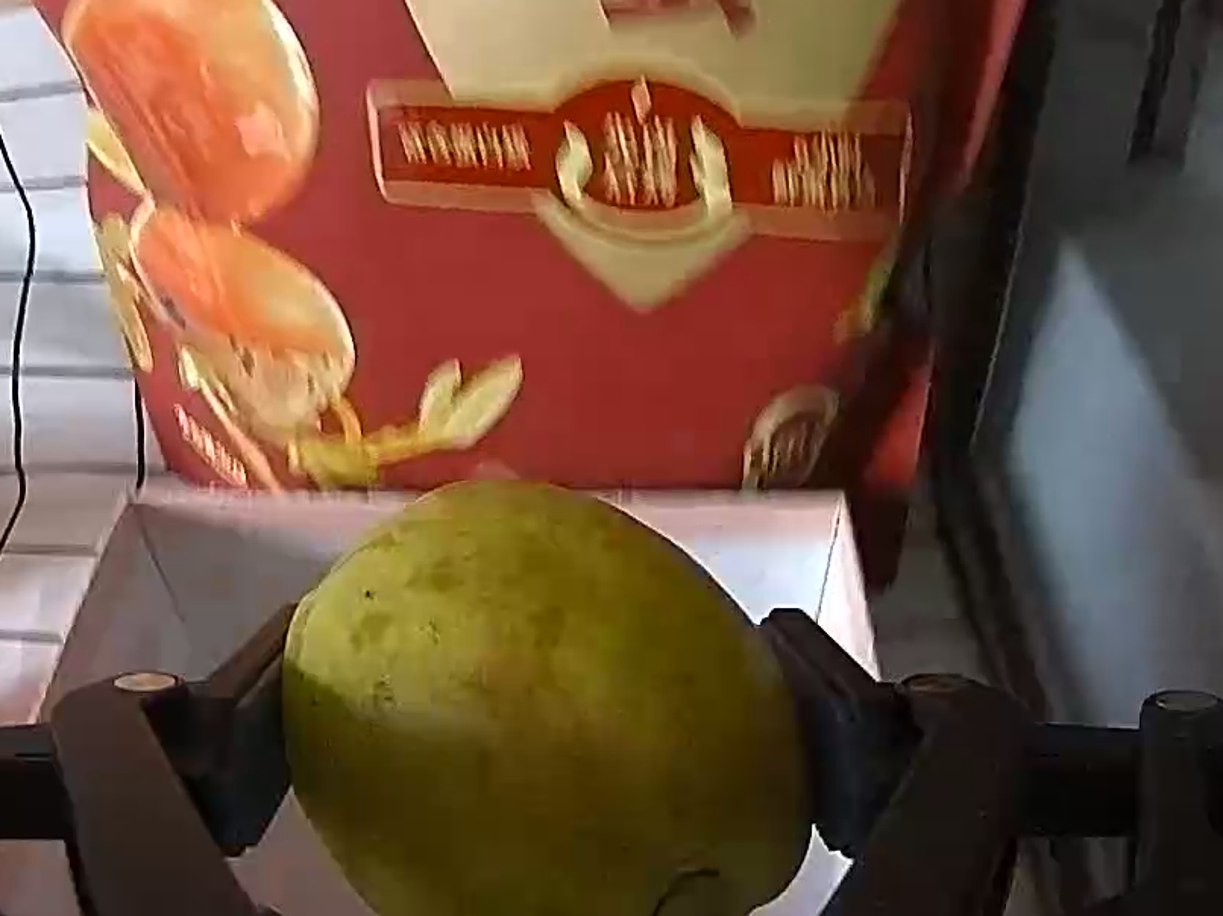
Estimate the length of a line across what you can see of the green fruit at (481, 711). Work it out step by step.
True span ≈ 5.1 cm
Edge pixels: (284, 711), (792, 711)
Span in pixels = 792 - 284 = 508 px
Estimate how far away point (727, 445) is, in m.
0.28
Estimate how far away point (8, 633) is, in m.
0.34
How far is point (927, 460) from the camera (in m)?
0.33
